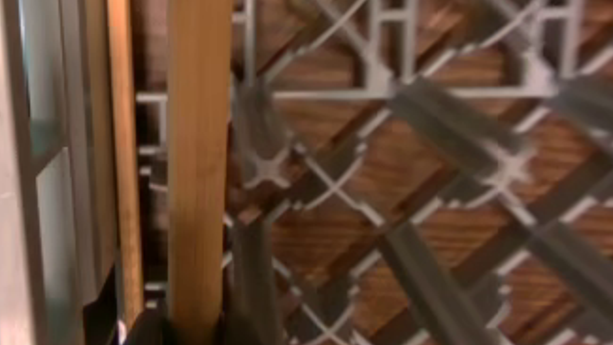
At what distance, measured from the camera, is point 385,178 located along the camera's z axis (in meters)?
0.24

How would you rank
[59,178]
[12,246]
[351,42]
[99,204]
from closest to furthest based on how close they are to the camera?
[12,246] < [59,178] < [99,204] < [351,42]

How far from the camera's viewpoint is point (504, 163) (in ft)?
0.48

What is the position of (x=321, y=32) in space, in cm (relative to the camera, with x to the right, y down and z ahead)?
(0.5, -4.8, 21.0)

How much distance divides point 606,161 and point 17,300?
20.3 cm

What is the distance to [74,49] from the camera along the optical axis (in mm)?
152

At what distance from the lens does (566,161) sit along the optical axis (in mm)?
245

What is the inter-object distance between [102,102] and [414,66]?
106 mm

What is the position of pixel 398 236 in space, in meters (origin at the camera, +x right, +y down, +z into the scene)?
(0.031, 0.022, 0.227)

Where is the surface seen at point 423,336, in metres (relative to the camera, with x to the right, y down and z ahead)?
(0.043, 0.062, 0.251)

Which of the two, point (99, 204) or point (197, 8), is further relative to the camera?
point (99, 204)

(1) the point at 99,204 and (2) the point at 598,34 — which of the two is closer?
(1) the point at 99,204

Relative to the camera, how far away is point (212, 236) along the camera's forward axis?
3.37 inches

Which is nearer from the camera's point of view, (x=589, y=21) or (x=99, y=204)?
(x=99, y=204)

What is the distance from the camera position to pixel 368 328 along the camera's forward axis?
25.8 cm

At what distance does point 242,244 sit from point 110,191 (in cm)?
5.1

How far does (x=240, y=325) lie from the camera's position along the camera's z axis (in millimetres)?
89

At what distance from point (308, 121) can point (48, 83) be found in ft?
0.33

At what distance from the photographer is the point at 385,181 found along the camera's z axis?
238 millimetres

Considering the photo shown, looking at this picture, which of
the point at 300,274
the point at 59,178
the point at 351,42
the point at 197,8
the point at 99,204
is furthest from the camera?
the point at 300,274

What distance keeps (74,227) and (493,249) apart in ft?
0.51

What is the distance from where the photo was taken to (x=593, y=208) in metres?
0.26

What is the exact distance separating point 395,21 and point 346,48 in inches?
0.71
